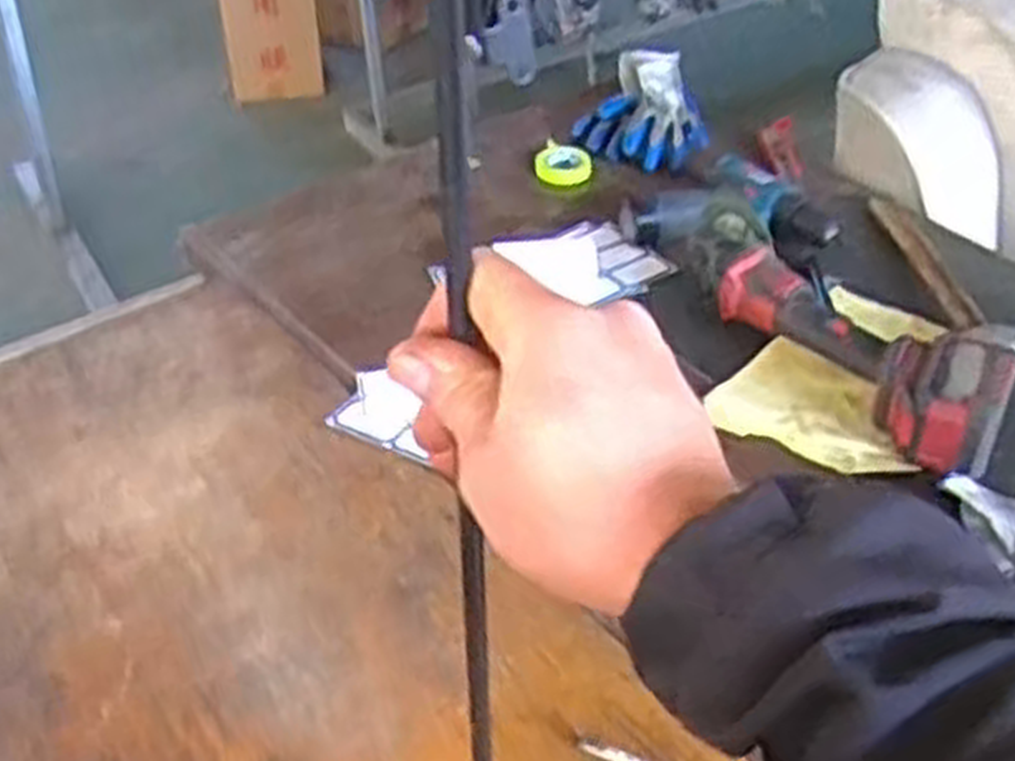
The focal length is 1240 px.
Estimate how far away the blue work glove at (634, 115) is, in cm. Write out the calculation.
Edges: (570, 130), (707, 130)
Physical size ≈ 17.1 cm
Apparent size = 707 - 570 = 137 px
Distance from the camera = focal length × physical size / apparent size = 1240 × 17.1 / 137 = 154.8 cm
